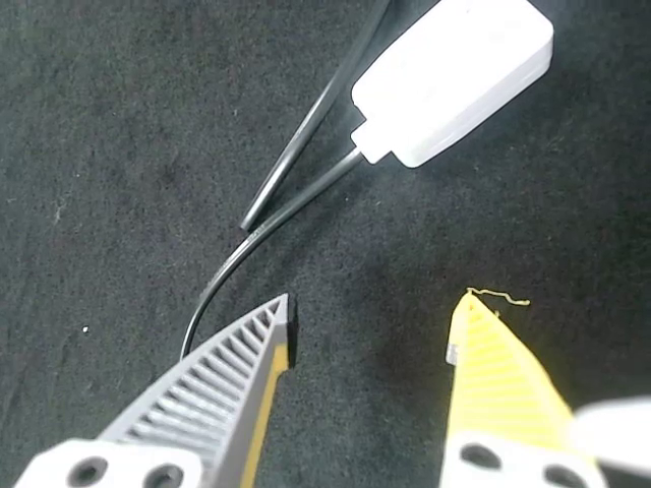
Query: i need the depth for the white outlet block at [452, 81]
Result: Around 4.8in
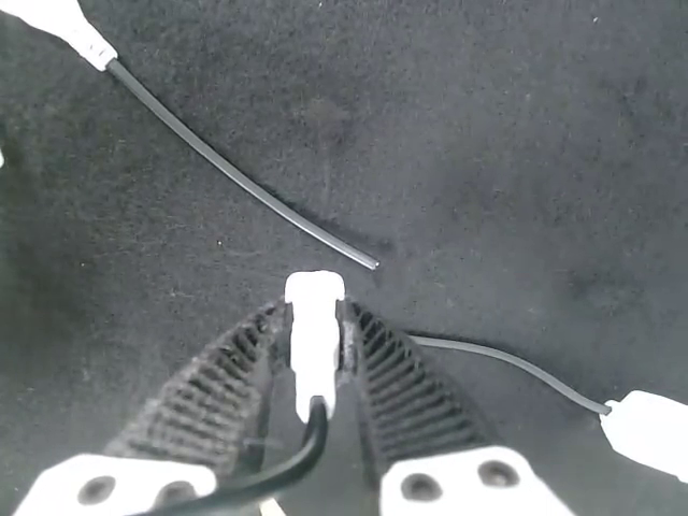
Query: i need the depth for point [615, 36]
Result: Around 8.1in
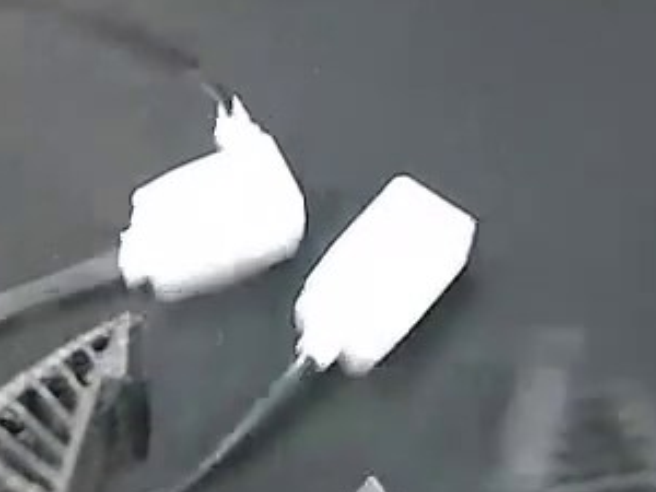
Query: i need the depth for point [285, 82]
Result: Around 14.4in
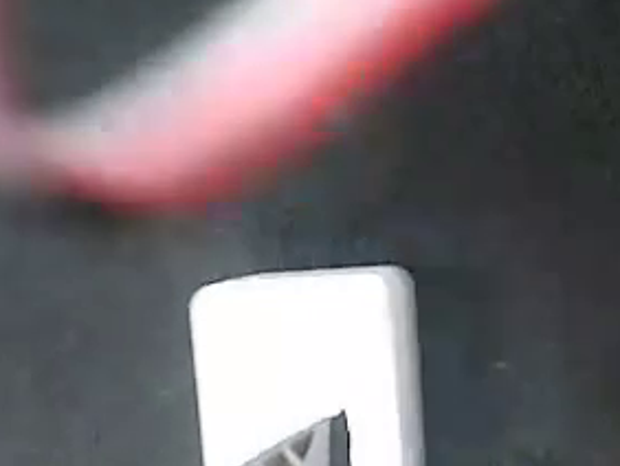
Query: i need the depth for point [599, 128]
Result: Around 6.0in
